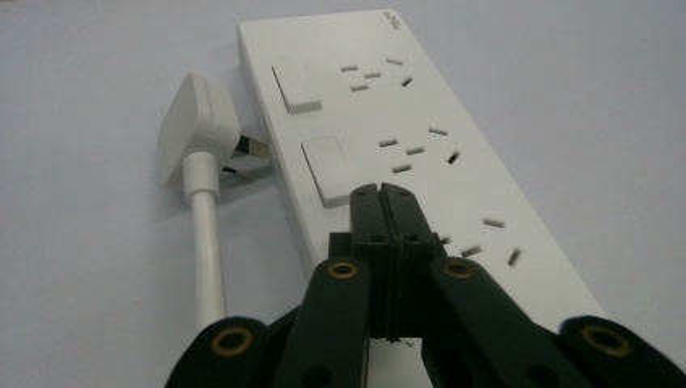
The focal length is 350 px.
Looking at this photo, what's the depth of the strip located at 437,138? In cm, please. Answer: 14.4 centimetres
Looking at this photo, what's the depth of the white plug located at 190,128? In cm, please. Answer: 11.6 centimetres
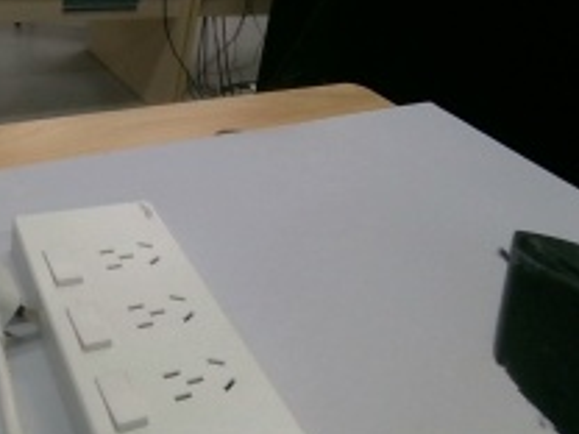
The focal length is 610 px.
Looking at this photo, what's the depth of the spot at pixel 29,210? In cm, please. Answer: 36.5 centimetres
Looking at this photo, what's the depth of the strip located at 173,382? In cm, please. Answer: 26.1 centimetres
